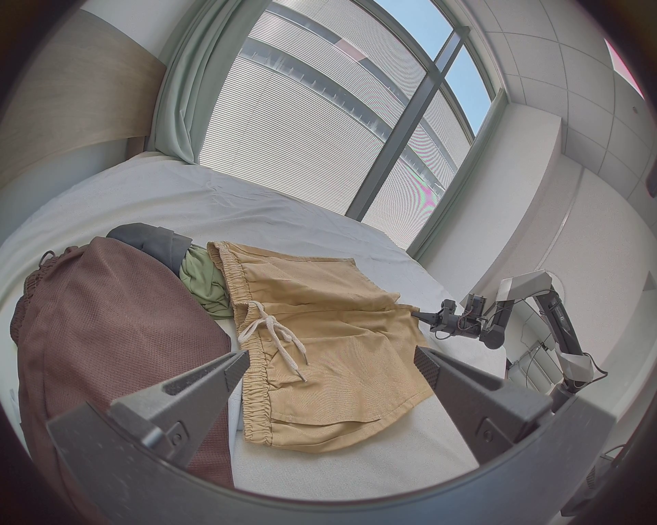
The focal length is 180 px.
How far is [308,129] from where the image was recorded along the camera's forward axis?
101.3cm

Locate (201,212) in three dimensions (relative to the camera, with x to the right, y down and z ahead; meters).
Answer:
(-0.347, -0.138, 0.410)

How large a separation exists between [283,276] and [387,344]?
0.837ft

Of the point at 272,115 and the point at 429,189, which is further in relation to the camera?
the point at 429,189

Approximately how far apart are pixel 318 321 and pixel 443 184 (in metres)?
2.245

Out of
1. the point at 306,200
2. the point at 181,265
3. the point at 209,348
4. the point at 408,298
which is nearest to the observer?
the point at 209,348

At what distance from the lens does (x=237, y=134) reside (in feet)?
2.750

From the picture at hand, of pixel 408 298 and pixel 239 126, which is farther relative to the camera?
pixel 239 126

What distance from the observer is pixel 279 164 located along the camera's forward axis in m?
1.079

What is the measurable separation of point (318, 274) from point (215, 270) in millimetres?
247

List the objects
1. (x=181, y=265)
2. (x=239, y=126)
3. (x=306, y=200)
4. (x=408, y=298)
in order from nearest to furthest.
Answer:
(x=181, y=265), (x=408, y=298), (x=239, y=126), (x=306, y=200)

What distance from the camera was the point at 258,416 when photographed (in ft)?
0.465

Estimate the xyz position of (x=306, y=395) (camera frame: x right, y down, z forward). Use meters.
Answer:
(-0.027, 0.168, 0.190)

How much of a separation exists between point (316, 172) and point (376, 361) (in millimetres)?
1288

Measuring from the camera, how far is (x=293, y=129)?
976 millimetres

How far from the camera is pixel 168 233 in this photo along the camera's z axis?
23.4 cm

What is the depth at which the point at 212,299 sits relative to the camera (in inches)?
8.77

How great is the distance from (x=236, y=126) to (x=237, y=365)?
1226 mm

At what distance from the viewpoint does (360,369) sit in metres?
0.272

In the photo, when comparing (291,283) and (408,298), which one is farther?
(408,298)

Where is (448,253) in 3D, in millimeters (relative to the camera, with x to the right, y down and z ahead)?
(1407, -111, 1825)

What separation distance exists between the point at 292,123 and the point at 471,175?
2.036m

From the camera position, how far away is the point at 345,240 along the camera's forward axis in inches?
33.42
